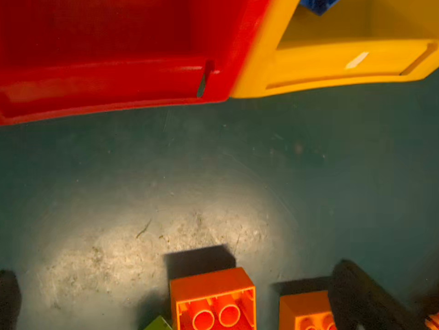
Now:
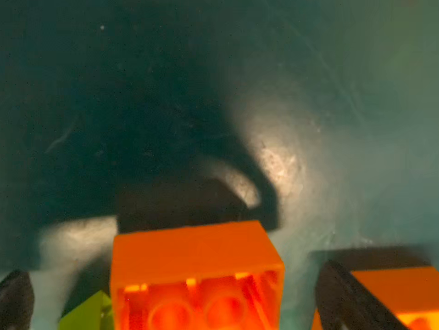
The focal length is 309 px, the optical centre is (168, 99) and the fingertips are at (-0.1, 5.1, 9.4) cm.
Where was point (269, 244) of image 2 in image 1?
[247, 277]
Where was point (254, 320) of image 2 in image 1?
[243, 319]
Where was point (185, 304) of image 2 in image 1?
[209, 311]
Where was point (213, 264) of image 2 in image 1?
[222, 288]
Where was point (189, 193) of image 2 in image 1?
[205, 255]
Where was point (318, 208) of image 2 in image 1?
[270, 260]
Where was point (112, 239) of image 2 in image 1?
[166, 283]
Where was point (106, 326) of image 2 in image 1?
out of view
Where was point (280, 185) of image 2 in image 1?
[251, 247]
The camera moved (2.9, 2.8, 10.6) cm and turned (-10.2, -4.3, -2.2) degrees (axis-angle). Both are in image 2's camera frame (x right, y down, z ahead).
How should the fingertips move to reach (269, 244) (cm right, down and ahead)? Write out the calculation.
Match in image 1: (247, 277)
Lens distortion: small, but non-square pixels can throw off triangulation
Depth by eye ~ 9.6 cm
Right of the camera ~ 3.1 cm
Down from the camera ~ 4.2 cm
Offset = (right, down, depth) - fingertips = (3.1, 4.2, 9.6) - (-0.1, 5.1, 9.4) = (3.2, -0.9, 0.2) cm
Would closing now pinch that exact spot? maybe
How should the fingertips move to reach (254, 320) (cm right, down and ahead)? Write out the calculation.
Match in image 1: (243, 319)
Lens distortion: small, but non-square pixels can throw off triangulation
Depth by eye ~ 9.3 cm
Right of the camera ~ 2.6 cm
Down from the camera ~ 6.2 cm
Offset = (right, down, depth) - fingertips = (2.6, 6.2, 9.3) - (-0.1, 5.1, 9.4) = (2.7, 1.1, -0.1) cm
Would closing now pinch that exact spot? maybe
